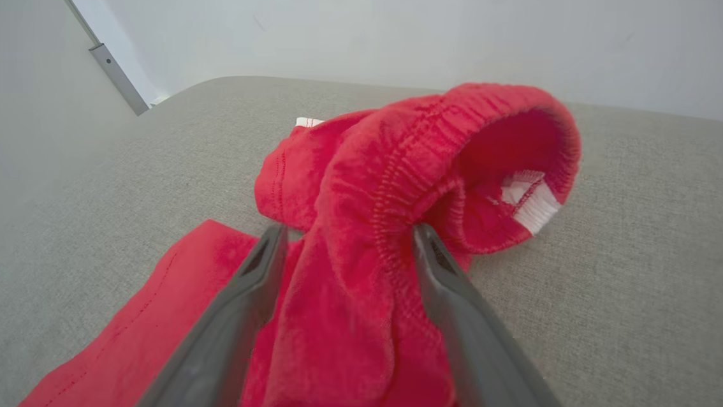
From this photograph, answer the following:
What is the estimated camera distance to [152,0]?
2.181 ft

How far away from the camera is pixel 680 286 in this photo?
0.132 metres

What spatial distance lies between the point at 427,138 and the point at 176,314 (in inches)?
5.75

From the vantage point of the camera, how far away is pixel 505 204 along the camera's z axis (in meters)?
0.140

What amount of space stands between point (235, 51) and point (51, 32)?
50.8 centimetres

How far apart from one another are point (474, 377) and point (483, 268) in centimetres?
9.9

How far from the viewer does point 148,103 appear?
0.932 metres

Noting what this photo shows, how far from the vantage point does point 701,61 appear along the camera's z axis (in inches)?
11.53

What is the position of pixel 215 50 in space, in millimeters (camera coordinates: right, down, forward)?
(-317, -333, 667)

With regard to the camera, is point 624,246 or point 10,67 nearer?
point 624,246

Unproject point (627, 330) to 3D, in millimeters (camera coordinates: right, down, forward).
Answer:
(108, 51, 124)

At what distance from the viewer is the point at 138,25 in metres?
0.751

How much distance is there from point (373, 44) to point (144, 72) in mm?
791

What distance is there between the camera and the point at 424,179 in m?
0.101

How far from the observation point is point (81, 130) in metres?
0.812

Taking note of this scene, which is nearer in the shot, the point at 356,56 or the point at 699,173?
the point at 699,173

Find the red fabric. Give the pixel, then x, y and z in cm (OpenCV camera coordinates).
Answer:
[436,149], at (2.4, -1.7, 9.9)

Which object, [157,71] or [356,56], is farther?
[157,71]
